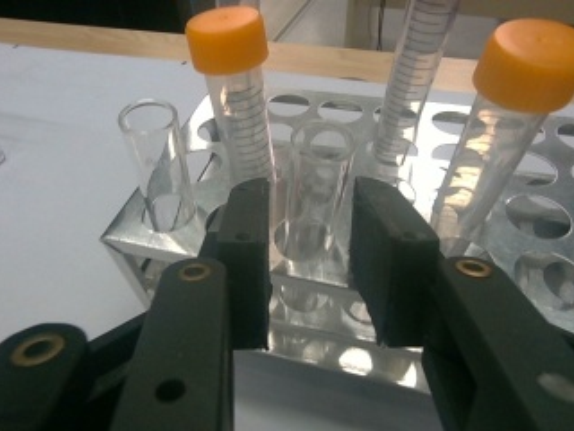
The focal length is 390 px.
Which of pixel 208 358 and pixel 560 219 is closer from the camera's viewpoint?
pixel 208 358

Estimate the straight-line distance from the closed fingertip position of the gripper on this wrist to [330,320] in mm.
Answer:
37

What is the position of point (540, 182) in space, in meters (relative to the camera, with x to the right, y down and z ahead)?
(0.087, -0.011, 0.134)

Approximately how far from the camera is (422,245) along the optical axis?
77 millimetres

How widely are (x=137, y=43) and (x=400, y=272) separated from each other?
1.527 feet

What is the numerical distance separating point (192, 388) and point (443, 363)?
5.1 centimetres

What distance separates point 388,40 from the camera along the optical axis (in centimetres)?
189.3

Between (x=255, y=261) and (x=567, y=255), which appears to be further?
(x=567, y=255)

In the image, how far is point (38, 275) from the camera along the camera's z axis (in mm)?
206

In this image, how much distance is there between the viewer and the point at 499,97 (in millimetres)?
86

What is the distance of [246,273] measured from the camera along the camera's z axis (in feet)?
0.255

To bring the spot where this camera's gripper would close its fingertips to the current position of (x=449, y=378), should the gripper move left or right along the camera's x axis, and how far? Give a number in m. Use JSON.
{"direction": "right", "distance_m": 0.023}

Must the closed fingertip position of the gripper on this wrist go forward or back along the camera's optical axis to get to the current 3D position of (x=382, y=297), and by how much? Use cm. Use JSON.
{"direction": "back", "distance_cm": 3.0}

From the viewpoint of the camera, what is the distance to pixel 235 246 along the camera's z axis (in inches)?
3.04

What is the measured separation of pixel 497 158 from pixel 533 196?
0.141ft

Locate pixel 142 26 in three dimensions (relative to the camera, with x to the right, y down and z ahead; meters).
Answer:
(-0.519, -0.681, 1.390)

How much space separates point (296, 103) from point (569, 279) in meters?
0.122

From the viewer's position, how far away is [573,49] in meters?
0.080

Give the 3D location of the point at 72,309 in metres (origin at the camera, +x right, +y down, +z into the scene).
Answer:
(-0.106, 0.047, 0.191)

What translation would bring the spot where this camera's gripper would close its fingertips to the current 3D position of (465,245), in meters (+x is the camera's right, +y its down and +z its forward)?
(0.046, 0.002, 0.005)

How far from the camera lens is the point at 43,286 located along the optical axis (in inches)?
7.91

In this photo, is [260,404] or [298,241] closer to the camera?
[298,241]

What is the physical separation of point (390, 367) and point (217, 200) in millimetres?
91

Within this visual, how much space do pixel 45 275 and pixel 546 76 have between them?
9.02 inches

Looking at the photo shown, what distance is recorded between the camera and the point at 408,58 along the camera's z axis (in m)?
0.136

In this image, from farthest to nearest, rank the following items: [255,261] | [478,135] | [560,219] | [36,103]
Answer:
[36,103]
[560,219]
[478,135]
[255,261]

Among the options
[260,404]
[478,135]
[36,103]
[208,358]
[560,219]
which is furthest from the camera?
[36,103]
